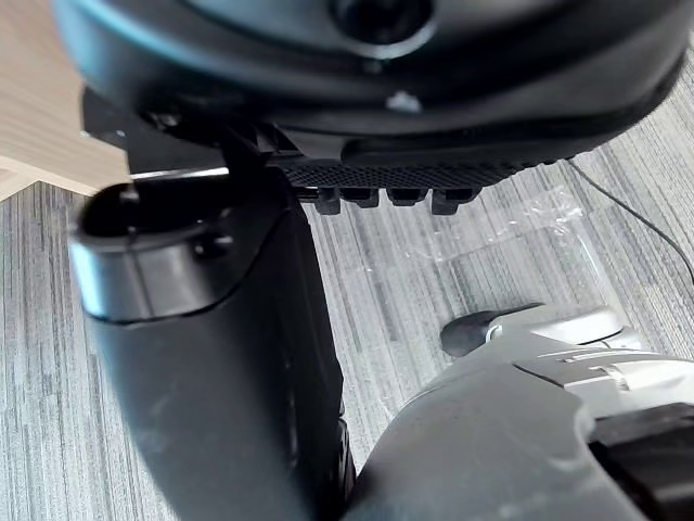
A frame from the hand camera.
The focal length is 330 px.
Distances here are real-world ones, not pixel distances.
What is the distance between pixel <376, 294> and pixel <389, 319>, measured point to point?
5.3cm
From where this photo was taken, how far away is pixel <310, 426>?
6.2cm
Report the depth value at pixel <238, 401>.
5.2cm
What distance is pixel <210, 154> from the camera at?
5.3cm
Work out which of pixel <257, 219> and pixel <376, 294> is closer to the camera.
pixel <257, 219>
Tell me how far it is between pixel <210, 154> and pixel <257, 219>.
1.3cm
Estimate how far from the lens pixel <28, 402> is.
84.3cm
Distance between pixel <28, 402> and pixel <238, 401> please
120.2cm
